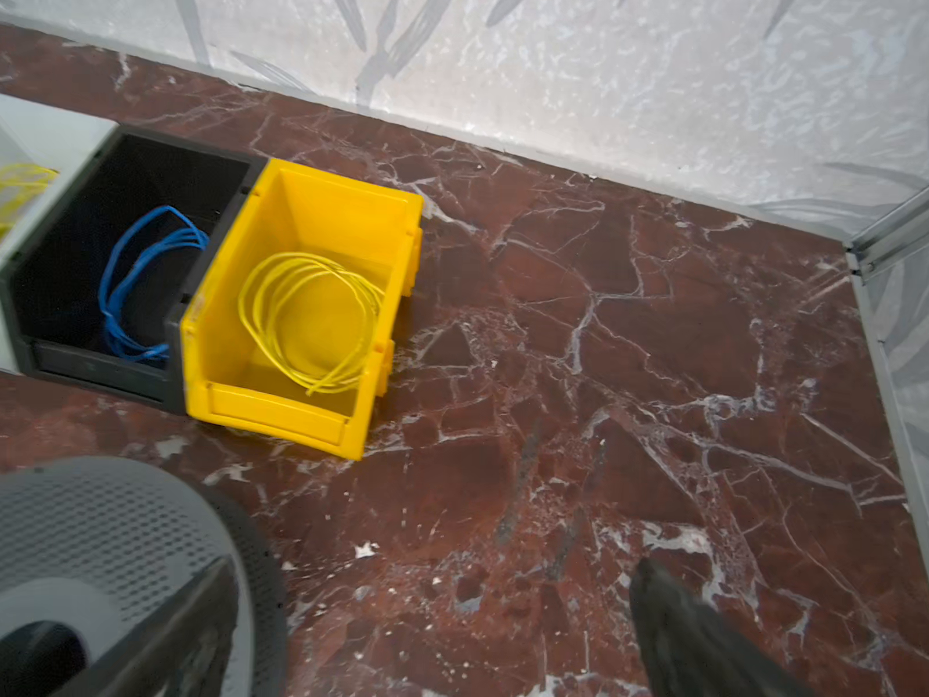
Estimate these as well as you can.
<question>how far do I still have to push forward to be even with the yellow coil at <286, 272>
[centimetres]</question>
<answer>Around 23.9 cm</answer>
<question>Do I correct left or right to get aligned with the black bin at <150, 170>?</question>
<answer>Left</answer>
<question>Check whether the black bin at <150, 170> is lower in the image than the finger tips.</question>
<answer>No</answer>
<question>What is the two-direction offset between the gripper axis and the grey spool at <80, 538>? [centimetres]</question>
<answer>Left: 17.5 cm, then down: 8.2 cm</answer>
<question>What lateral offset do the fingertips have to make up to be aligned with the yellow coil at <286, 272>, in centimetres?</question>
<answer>Left: 10.7 cm</answer>
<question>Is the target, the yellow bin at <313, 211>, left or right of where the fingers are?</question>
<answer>Left</answer>
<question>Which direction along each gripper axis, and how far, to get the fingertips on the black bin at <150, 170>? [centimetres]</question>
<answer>Left: 21.9 cm, then up: 6.7 cm, then forward: 28.3 cm</answer>
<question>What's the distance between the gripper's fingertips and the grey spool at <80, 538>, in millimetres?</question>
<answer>Around 208 mm</answer>
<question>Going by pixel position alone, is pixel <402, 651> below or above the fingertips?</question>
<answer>Below</answer>
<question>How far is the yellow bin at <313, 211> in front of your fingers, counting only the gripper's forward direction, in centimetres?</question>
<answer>Around 26.2 cm</answer>
